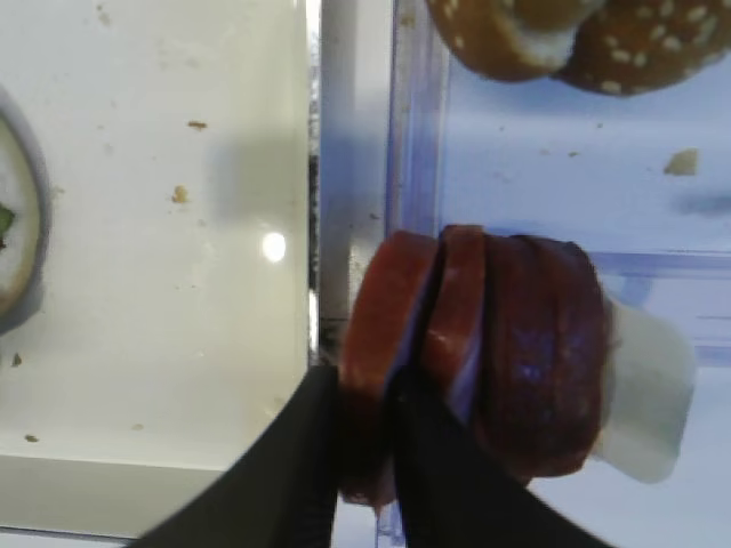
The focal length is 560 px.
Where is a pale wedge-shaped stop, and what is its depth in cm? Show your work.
Position in the image: (645, 389)
Edges: (608, 389), (692, 399)
Size in the image = sqrt((692 - 608)^2 + (399 - 389)^2) = 85 px
Real size ≈ 1.9 cm
Depth = focal length * real size / size in the image = 560 * 1.9 / 85 = 12.5 cm
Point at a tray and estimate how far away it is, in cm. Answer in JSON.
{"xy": [138, 287], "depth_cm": 17.7}
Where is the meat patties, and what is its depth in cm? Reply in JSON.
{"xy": [523, 355], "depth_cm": 11.6}
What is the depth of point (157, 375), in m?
0.187
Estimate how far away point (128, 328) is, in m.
0.182
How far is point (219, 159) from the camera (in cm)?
16.3
